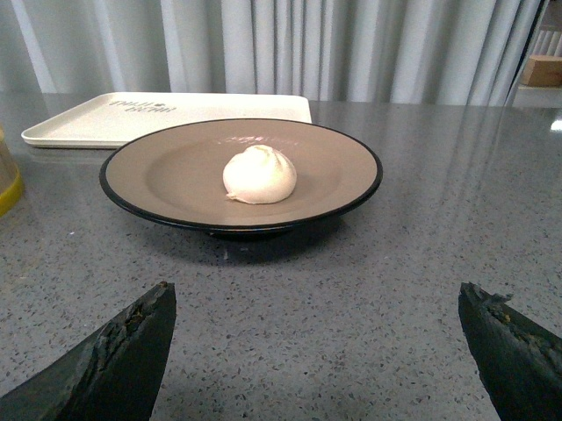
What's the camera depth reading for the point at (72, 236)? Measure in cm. 27.9 cm
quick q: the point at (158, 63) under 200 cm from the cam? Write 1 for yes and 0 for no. 1
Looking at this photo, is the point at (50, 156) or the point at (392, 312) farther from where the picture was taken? the point at (50, 156)
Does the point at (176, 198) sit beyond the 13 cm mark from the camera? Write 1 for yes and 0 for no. 1
